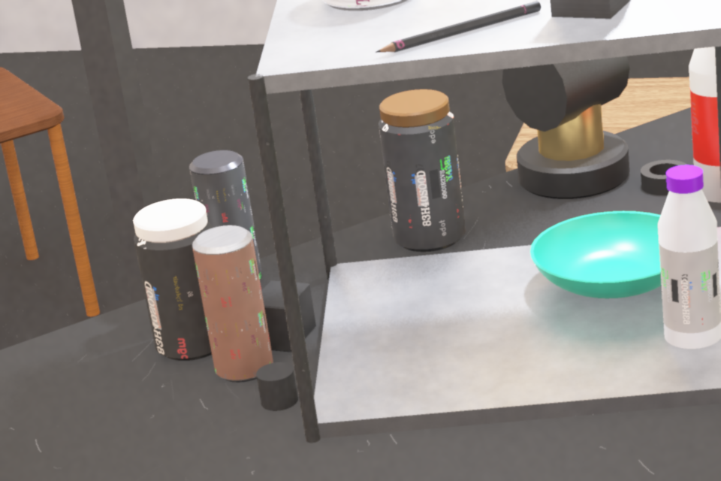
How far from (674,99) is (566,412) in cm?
180.1

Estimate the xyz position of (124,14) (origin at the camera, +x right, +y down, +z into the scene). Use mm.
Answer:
(-412, -393, 3049)

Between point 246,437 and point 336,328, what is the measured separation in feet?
0.559

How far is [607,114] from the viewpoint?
10.260ft

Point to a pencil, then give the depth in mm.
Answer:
(461,27), 1356 mm

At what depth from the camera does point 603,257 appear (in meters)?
1.660

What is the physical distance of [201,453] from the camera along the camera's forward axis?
1463 millimetres

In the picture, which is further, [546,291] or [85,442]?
[546,291]

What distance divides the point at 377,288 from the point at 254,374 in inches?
6.75

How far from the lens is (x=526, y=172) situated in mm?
1856

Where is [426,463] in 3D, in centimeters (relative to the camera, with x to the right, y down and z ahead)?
(5.3, 17.9, 140.5)

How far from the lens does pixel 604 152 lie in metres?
1.851

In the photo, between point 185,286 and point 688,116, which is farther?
point 688,116

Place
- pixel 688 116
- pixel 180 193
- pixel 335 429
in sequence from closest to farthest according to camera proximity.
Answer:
1. pixel 335 429
2. pixel 688 116
3. pixel 180 193

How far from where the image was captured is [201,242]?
1.525 metres

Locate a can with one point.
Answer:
[232, 302]

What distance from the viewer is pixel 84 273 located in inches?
144.12

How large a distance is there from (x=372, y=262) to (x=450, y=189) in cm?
10.8

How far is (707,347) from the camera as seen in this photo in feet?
4.883
